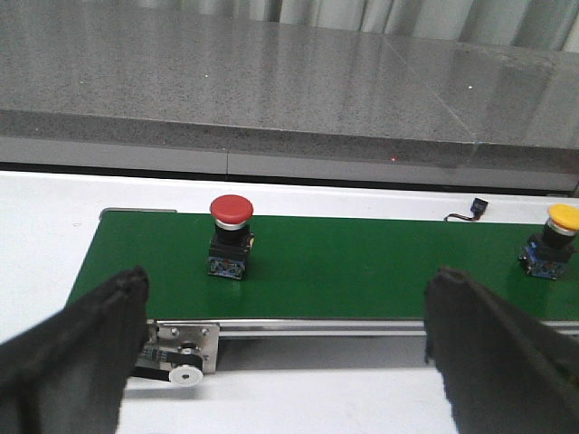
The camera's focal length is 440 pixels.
Where does the yellow button sit, left or right, with respect to the gripper?
Right.
Would the gripper still be short of the yellow button after advancing 20 cm in the direction it points? Reply YES or NO.
YES.
